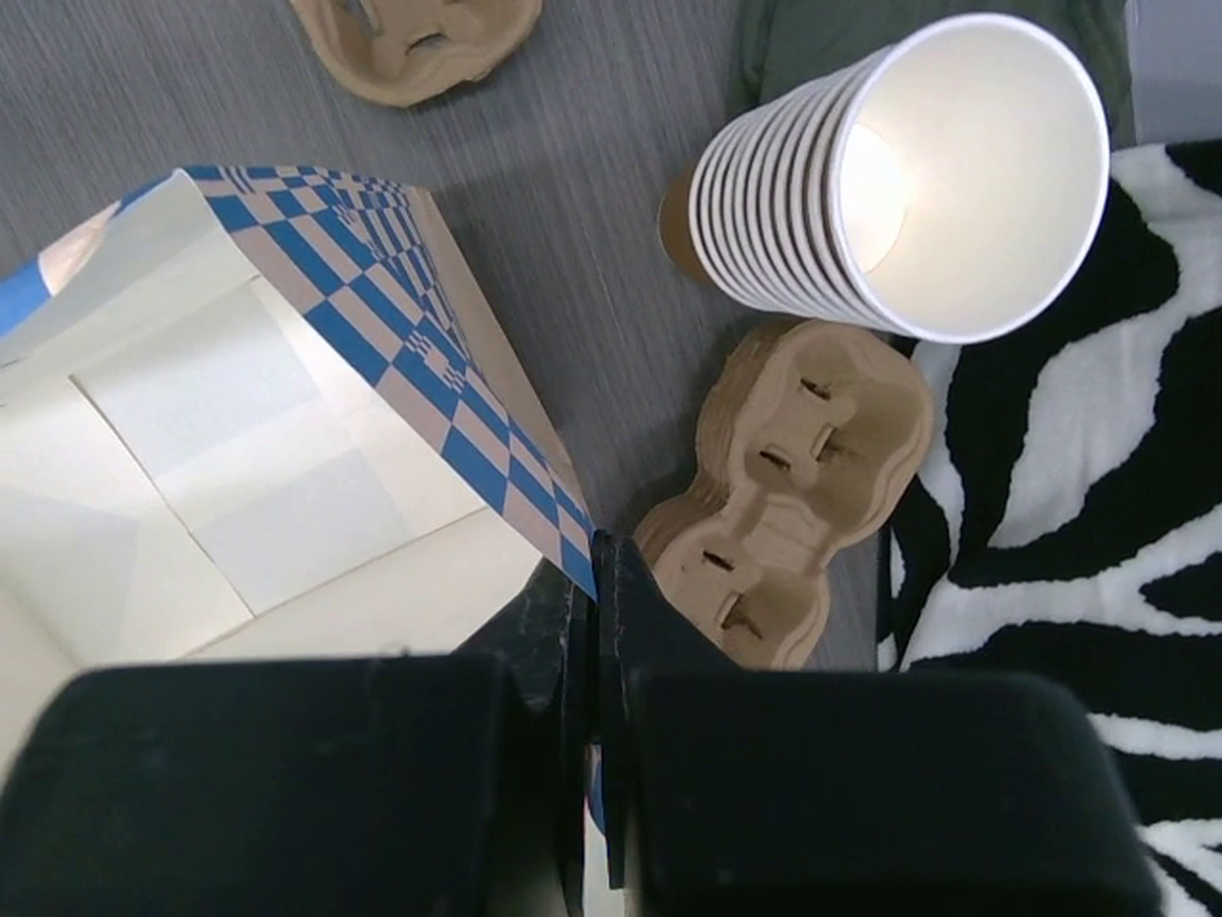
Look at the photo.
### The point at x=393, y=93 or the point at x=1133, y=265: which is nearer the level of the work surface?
The point at x=393, y=93

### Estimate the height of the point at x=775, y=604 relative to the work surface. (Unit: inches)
Approximately 2.6 inches

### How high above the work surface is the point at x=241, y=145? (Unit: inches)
Approximately 0.0 inches

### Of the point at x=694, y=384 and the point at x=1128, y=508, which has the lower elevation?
The point at x=694, y=384

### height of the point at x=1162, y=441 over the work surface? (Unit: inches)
Approximately 6.0 inches

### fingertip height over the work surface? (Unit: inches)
Approximately 10.7 inches

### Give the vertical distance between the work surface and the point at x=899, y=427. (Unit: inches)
Approximately 3.0 inches

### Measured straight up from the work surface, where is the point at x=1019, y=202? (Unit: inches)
Approximately 8.1 inches

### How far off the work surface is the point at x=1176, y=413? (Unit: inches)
Approximately 6.1 inches

